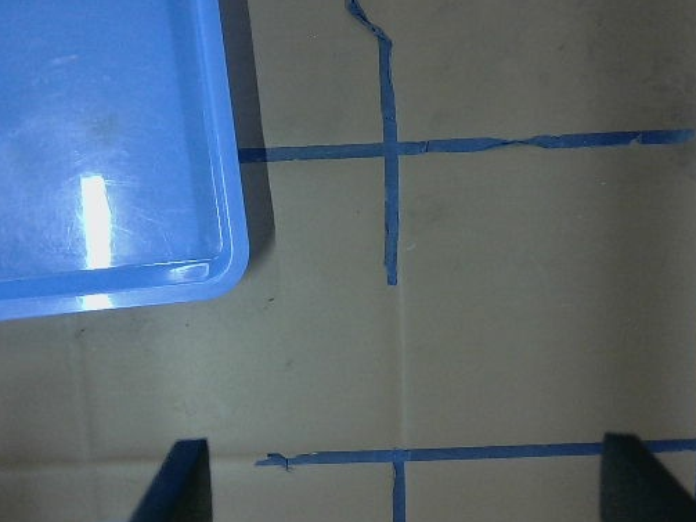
### Robot, how far are your fingertips from the blue tray at pixel column 76, row 187?
A: 15.5 inches
B: 30.6 inches
C: 21.7 inches
D: 43.0 inches
A

